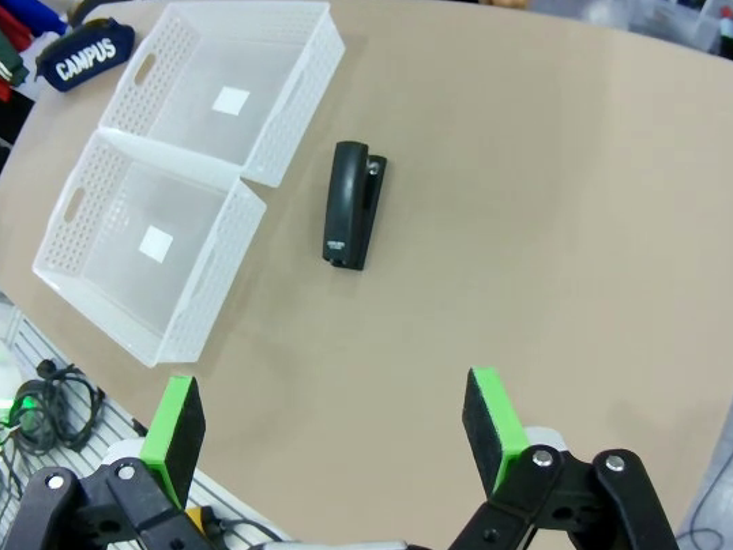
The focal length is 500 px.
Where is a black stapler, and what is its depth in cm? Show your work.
Position in the image: (357, 172)
Edge pixels: (340, 267), (363, 144)
Size in pixels = √((363 - 340)² + (267 - 144)²) = 125 px
Real size ≈ 11.6 cm
Distance from the camera = focal length · real size / size in pixels = 500 · 11.6 / 125 = 46.4 cm
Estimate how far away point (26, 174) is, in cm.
82.8
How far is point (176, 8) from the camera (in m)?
0.641
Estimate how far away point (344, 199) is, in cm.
44.8
